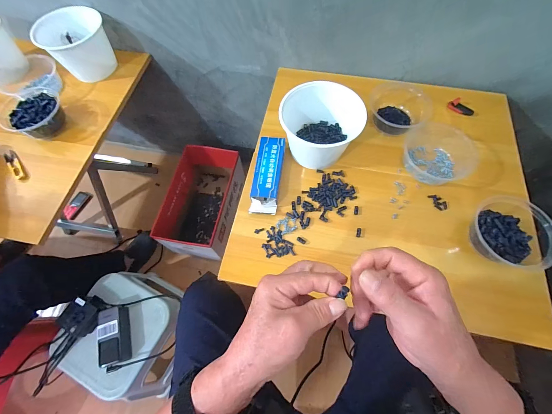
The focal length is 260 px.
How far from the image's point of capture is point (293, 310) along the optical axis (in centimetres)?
23.5

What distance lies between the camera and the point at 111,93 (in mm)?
729

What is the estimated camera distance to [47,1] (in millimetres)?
702

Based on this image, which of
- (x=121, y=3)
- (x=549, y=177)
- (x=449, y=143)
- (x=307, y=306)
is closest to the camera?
(x=307, y=306)

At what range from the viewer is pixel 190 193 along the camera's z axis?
1084mm

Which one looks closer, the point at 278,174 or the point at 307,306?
the point at 307,306

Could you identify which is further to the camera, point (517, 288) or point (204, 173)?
point (204, 173)

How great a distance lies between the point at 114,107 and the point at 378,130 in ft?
2.28

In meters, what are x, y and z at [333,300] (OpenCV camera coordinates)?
(0.055, 0.090, 0.246)

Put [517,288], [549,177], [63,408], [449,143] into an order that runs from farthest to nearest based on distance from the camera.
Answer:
[63,408] > [549,177] > [449,143] > [517,288]

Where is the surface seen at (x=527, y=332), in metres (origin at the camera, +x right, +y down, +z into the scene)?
(0.451, 0.225, 0.462)

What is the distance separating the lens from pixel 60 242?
102.7 centimetres

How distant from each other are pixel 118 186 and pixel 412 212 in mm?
1245

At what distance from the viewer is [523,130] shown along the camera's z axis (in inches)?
28.73

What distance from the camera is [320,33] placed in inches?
24.10

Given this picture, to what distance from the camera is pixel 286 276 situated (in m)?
0.25

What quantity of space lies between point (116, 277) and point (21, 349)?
0.26 meters

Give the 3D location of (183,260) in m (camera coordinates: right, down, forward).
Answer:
(-0.386, 0.221, 1.070)

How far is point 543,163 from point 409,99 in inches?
19.98

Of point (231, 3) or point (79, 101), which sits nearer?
point (231, 3)

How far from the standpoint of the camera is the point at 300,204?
21.54 inches

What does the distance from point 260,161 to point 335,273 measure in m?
0.35

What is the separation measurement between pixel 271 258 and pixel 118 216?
0.91m
